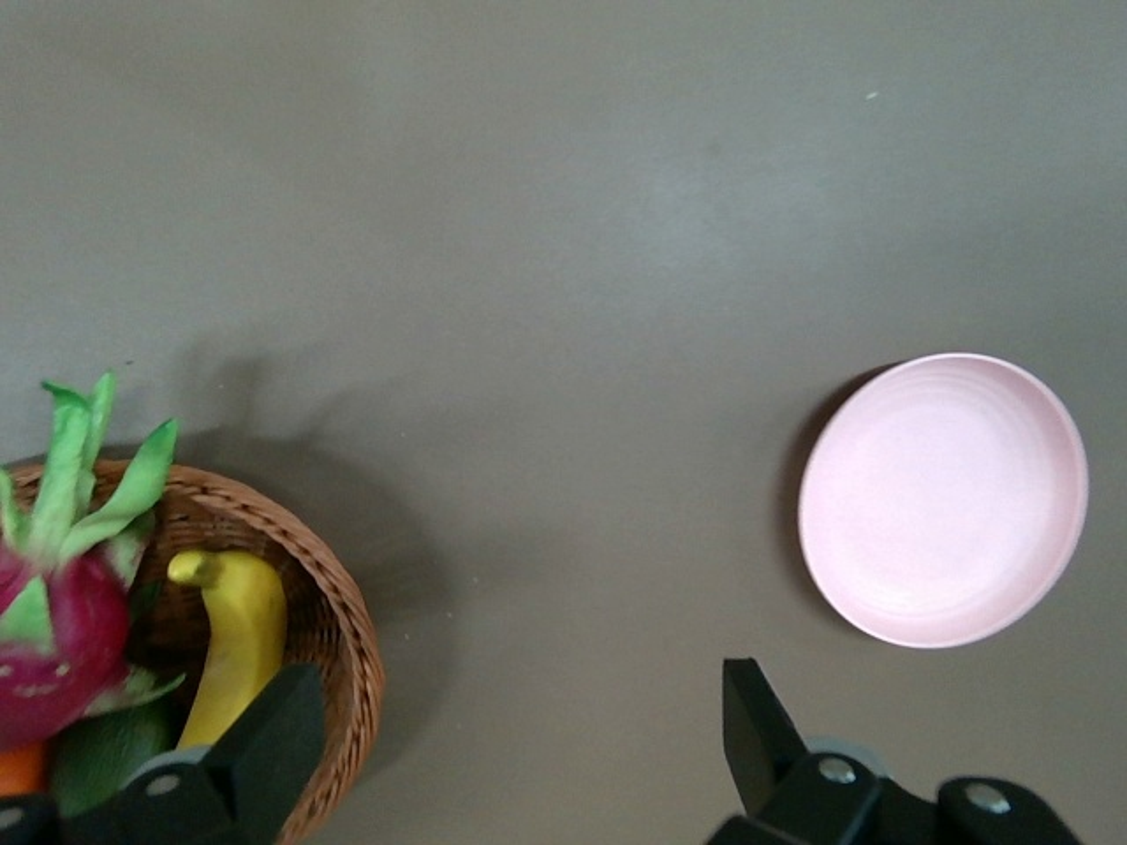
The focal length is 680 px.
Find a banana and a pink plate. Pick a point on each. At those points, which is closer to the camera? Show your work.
Banana: at (240, 585), depth ≈ 36.3 cm
Pink plate: at (944, 497), depth ≈ 45.6 cm
Comparison: 36.3 < 45.6
Closer: banana
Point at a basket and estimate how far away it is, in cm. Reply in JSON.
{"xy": [208, 511], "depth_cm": 38.1}
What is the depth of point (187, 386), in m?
0.406
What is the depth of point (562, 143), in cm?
40.8
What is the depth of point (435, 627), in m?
0.442
